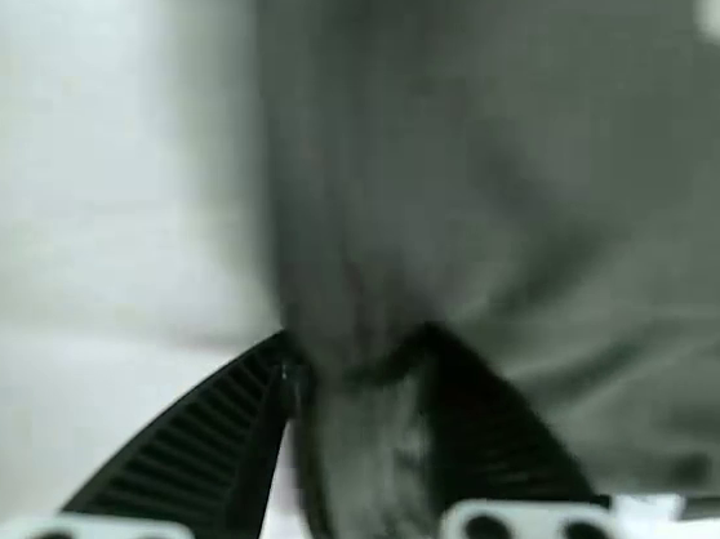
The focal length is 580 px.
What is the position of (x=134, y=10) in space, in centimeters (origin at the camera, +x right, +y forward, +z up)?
(-3.3, 8.5, 3.8)

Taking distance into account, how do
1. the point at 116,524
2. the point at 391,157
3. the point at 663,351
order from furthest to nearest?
the point at 663,351 → the point at 391,157 → the point at 116,524

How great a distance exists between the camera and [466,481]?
84 mm

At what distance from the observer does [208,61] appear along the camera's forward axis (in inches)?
3.59

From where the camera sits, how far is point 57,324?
116 millimetres

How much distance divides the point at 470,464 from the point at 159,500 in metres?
0.045

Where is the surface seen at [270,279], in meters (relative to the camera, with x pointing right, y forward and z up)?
(-0.018, 0.119, -0.002)

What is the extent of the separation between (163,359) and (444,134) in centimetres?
7.6

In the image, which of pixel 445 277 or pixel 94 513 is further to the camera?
pixel 445 277

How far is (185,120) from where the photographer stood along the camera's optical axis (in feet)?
0.315

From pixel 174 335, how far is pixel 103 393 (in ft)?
0.078

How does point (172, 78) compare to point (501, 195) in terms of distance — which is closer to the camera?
point (172, 78)

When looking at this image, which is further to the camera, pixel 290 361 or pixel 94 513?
pixel 290 361

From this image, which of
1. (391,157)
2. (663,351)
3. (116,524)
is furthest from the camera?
(663,351)

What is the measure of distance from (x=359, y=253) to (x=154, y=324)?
4.5 centimetres

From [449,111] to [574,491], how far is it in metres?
0.065

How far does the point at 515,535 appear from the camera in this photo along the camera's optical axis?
2.95 inches

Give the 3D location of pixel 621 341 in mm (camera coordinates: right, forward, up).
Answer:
(59, 133, -16)

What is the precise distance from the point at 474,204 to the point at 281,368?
0.163 ft

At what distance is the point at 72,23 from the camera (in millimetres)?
84

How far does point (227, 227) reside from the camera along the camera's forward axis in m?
0.110

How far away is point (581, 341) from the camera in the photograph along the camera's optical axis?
5.27 inches

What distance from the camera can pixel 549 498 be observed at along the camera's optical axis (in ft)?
0.268
